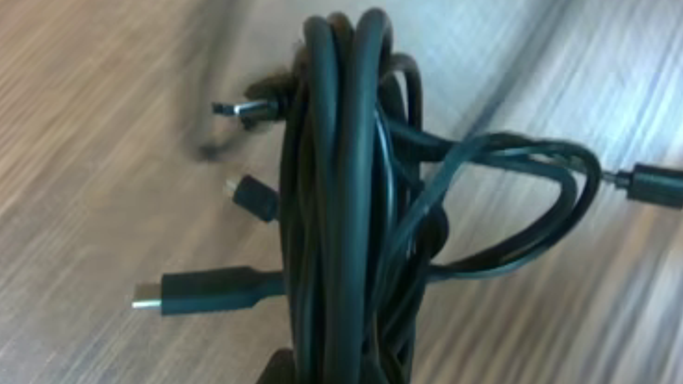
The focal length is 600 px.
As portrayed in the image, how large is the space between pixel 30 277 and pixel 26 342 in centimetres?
2.3

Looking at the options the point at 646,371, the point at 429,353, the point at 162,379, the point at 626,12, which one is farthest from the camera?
the point at 626,12

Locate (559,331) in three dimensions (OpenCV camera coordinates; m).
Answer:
(0.094, 0.060, 0.265)

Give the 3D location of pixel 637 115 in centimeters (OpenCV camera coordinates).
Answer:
(14.7, -3.8, 30.0)

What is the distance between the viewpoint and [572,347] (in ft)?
0.869

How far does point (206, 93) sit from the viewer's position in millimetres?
248

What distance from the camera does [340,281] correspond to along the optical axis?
8.4 centimetres

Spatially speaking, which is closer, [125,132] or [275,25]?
[125,132]

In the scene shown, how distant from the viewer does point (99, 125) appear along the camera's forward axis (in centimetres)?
23.4

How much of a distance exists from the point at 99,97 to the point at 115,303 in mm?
81

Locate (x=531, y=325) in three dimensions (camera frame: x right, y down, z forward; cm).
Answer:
(8.1, 5.7, 26.2)

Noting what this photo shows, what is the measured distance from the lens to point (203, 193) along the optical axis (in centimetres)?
23.9

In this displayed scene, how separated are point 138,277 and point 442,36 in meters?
0.172

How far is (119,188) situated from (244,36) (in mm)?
83

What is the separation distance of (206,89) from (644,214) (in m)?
0.211

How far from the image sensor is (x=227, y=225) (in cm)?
23.9

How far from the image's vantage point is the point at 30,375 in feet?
0.691

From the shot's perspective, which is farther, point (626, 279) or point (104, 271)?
point (626, 279)

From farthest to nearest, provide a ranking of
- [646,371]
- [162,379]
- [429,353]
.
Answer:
[646,371], [429,353], [162,379]

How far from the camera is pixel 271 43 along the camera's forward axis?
0.260 metres

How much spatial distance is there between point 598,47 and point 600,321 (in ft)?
0.444

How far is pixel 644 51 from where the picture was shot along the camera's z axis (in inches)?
12.22

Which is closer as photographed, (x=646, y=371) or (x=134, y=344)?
(x=134, y=344)
